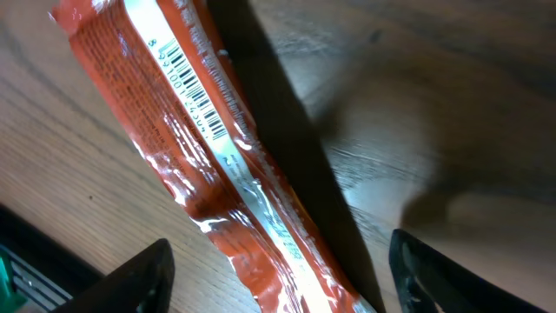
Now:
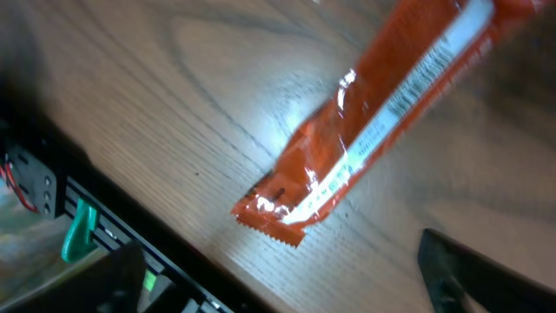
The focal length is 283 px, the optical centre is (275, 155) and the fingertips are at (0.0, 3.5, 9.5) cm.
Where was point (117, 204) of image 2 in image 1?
[29, 246]
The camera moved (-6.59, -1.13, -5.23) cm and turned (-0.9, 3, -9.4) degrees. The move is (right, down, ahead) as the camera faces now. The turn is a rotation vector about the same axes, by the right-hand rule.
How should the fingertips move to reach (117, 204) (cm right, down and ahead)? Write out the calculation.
Same point in image 1: (29, 246)
Lens distortion: small
With the camera's turn undone = (29, 246) rotated by (0.9, -3, 9.4) degrees = (-9, 201)
Disparity in x = -9 - 117 = -126 px
Pixels from centre = -9 - 275 = -284 px
Depth = (focal length · move right - pixels from centre · move ahead) / disparity = (283 · (-6.59) - (-284) · (-5.23)) / (-126) = (-1864.97 - 1485.32) / (-126) = -3350.29 / (-126) = 26.6 cm
Right of the camera ≈ -15.0 cm
Down from the camera ≈ 4.7 cm
Offset = (right, down, depth) - fingertips = (-15.0, 4.7, 26.6) - (0.0, 3.5, 9.5) = (-15.0, 1.2, 17.1) cm
Between the fingers? no
